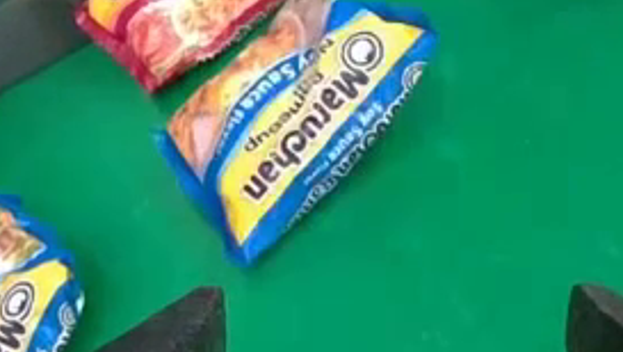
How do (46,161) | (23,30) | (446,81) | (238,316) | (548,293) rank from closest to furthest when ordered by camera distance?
(548,293), (238,316), (446,81), (46,161), (23,30)

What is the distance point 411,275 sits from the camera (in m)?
0.322

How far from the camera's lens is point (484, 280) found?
0.307 meters

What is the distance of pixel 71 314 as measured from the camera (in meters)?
0.353

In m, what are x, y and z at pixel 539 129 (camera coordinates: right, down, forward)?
(0.107, -0.022, 0.350)

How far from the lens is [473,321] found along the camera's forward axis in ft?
0.973

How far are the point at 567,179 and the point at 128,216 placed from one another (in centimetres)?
22.9

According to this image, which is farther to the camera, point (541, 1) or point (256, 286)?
point (541, 1)

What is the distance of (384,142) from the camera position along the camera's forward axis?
1.247 feet

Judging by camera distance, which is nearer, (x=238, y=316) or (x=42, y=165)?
(x=238, y=316)

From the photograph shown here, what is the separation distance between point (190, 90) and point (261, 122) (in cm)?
11.9

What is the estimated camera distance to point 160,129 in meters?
0.451

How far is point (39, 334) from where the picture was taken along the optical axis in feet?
1.139

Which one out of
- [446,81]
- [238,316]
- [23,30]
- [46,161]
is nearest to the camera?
[238,316]

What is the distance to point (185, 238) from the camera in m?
0.385

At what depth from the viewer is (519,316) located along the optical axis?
290 millimetres

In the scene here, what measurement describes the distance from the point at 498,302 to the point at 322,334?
0.075 m

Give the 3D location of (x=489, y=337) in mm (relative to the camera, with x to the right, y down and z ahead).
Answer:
(70, 63, 289)

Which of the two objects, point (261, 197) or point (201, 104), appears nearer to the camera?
point (261, 197)

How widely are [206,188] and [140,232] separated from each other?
5.2 centimetres

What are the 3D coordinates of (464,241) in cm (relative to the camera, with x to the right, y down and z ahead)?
(6.6, 2.8, 32.3)

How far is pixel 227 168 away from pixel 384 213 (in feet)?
0.258

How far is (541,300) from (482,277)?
0.027m
